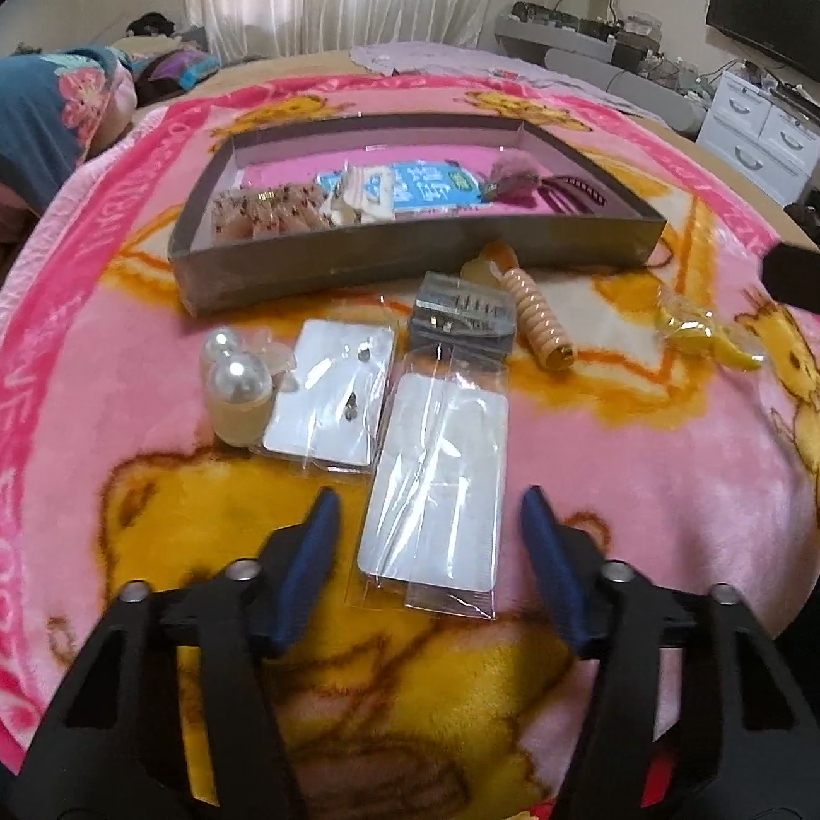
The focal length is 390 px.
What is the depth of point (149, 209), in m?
0.256
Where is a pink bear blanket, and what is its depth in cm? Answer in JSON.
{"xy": [649, 455], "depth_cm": 14.2}
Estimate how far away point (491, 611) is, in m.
0.106
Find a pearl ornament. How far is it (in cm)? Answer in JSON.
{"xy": [239, 393], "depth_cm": 12.1}
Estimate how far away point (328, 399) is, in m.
0.140
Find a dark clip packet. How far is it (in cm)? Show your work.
Position in the image: (464, 311)
Endpoints: (413, 309), (515, 322)
Apparent size = √((515 − 413)² + (322 − 309)²) = 103 px
Real size ≈ 4.2 cm
Depth = focal length × real size / apparent size = 390 × 4.2 / 103 = 15.9 cm
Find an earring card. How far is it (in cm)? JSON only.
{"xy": [335, 392], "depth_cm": 14.2}
